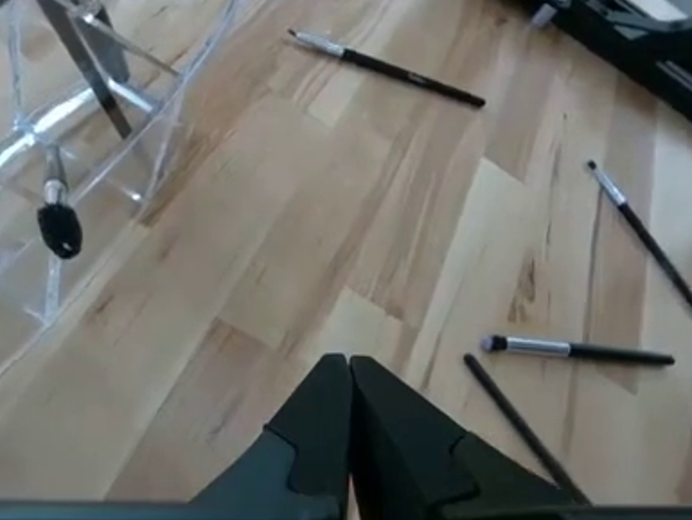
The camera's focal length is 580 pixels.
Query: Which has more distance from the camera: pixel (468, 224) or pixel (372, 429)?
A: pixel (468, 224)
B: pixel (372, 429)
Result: A
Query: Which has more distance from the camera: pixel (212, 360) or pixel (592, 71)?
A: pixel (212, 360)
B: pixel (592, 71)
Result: B
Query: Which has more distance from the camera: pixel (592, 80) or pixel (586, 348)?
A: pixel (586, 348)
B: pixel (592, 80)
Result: B
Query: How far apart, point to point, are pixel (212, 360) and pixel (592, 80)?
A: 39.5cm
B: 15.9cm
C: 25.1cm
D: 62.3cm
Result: A
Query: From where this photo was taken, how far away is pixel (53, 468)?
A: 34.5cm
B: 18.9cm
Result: B
